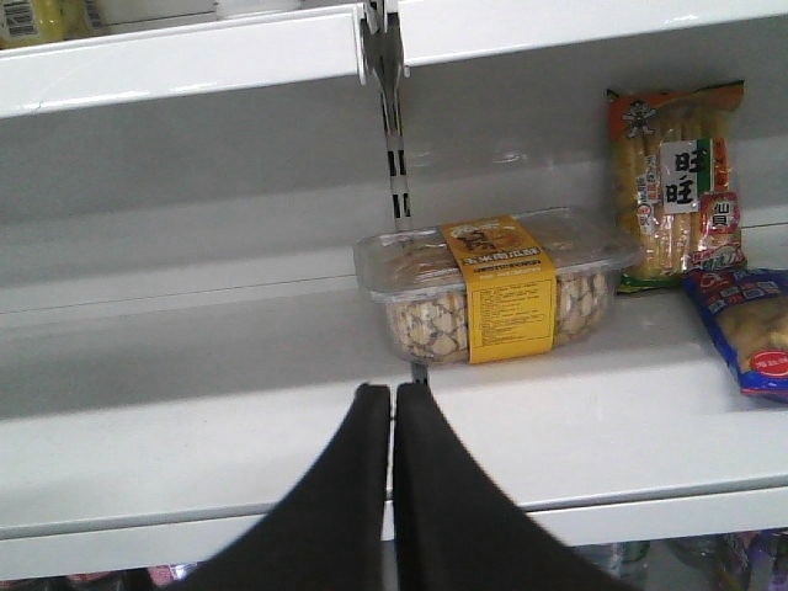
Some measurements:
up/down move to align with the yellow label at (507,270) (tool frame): 4.0 in down.
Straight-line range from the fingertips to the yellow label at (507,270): 15.2 in.
